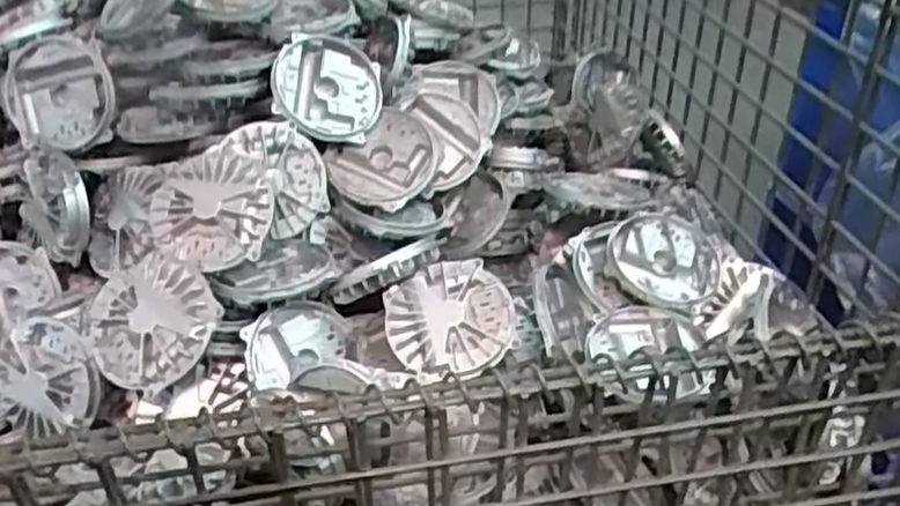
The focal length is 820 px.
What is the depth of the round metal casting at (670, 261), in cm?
76.4
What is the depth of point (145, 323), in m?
0.67
